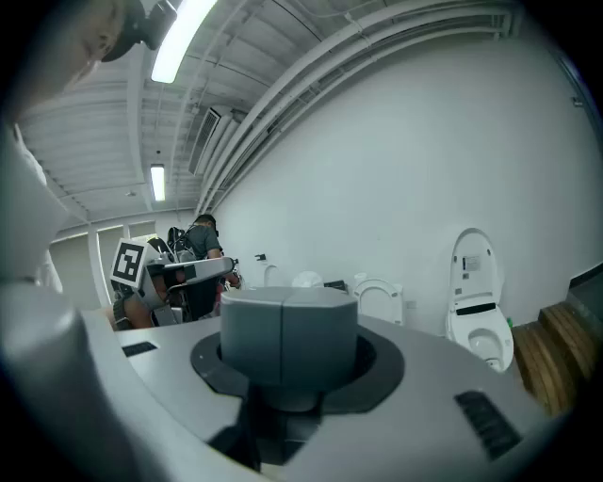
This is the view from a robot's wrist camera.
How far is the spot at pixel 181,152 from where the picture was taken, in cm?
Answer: around 163.5 centimetres
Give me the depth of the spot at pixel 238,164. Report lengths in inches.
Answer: around 80.7 inches
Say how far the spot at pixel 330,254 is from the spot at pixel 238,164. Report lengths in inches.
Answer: around 78.8 inches
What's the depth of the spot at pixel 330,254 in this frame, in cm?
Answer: around 142.2 centimetres
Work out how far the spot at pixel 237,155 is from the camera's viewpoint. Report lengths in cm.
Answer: around 170.6 centimetres
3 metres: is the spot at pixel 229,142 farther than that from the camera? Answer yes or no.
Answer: no
